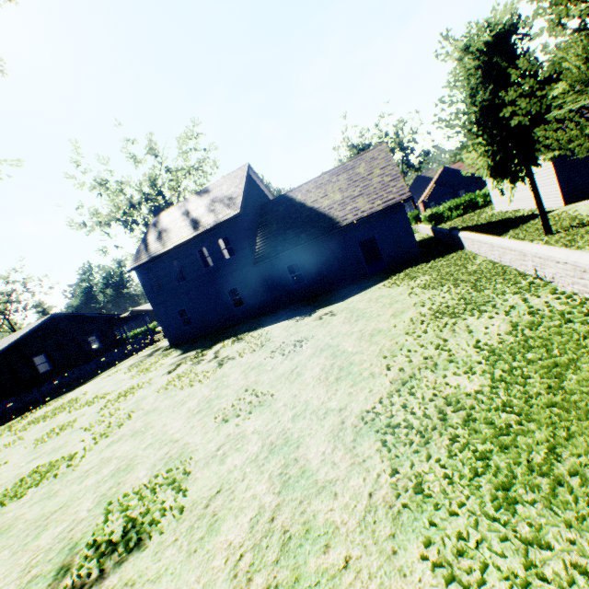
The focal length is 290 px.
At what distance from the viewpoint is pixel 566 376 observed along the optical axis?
12.2 ft

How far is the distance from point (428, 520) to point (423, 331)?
15.2 ft

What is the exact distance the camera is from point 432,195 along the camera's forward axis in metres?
55.4

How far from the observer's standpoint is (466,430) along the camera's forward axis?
363 cm

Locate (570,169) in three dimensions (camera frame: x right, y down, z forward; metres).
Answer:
(13.31, -6.02, 14.22)

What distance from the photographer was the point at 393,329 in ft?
25.9

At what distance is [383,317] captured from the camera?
930cm

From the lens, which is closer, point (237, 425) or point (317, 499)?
point (317, 499)

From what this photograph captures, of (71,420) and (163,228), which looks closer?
(71,420)

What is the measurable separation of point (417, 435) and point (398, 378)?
5.28 feet

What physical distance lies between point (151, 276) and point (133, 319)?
15.2 meters

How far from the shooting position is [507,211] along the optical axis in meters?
21.3

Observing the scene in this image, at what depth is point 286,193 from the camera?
23.5 metres

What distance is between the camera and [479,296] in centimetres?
762

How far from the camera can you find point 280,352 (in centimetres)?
1015

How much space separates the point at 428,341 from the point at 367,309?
178 inches

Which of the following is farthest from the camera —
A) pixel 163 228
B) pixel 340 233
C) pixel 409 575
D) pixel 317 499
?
pixel 163 228

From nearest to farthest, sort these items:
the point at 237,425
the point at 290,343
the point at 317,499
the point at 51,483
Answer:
the point at 317,499 < the point at 237,425 < the point at 51,483 < the point at 290,343

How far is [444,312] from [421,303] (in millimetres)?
1640

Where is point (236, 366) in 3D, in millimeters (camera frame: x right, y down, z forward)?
(-2061, 2589, 10555)

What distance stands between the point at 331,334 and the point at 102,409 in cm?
1036

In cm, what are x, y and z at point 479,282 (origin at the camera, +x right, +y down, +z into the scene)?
(549, -37, 871)

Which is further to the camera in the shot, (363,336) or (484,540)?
(363,336)
